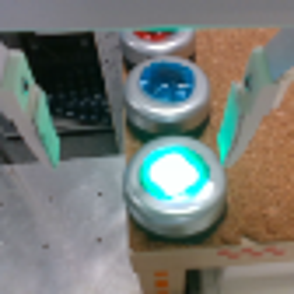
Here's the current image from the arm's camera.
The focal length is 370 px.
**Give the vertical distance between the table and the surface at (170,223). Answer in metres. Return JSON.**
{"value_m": 0.028}

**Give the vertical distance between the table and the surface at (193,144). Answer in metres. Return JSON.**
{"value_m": 0.035}

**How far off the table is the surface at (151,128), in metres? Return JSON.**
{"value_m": 0.023}

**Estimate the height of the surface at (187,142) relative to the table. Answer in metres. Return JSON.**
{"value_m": 0.035}

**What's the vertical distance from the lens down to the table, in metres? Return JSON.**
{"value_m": 0.239}

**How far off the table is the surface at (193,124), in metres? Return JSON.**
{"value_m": 0.022}

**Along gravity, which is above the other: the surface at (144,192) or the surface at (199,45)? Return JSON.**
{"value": "surface at (144,192)"}

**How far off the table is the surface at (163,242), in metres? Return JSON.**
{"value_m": 0.000}

